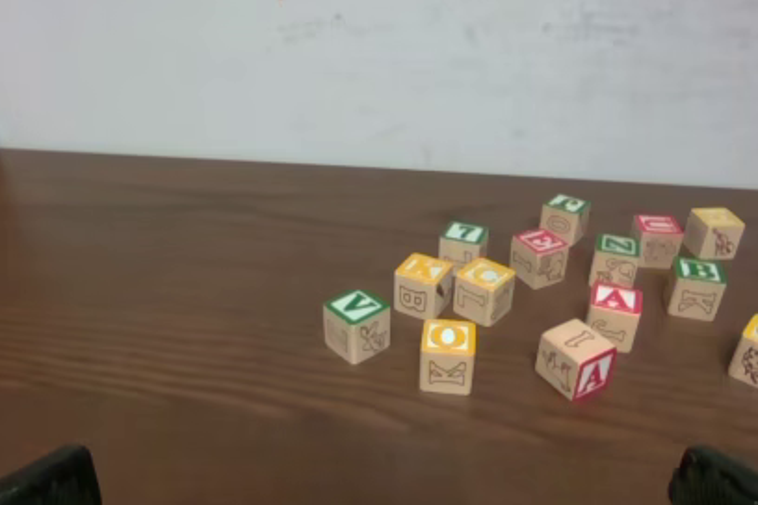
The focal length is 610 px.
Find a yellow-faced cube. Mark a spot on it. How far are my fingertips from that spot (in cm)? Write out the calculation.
Where the fingertips would meet: at (373, 481), depth ≈ 9.5 cm
Yellow-faced cube: at (446, 335), depth ≈ 34.0 cm
Ahead = object depth - fingertip depth = 34.0 - 9.5 = 24.5 cm
Right of the fingertips ≈ 3.9 cm
Down from the fingertips ≈ 0.4 cm
Distance = √(ahead² + right² + down²) = √(24.5² + 3.9² + 0.4²) = 24.8 cm
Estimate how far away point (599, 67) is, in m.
0.547
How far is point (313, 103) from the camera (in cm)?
60.4
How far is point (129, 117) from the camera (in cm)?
64.2
